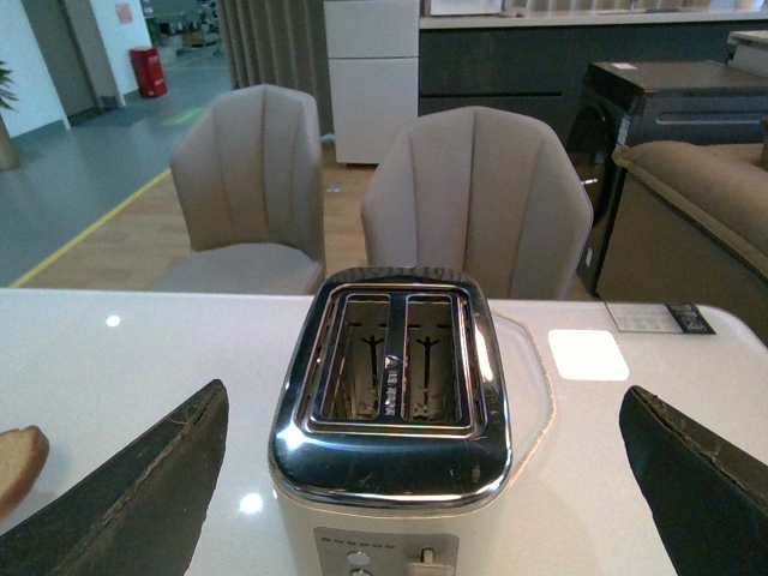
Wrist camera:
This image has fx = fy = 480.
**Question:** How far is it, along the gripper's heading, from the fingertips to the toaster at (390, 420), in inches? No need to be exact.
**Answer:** about 6 in

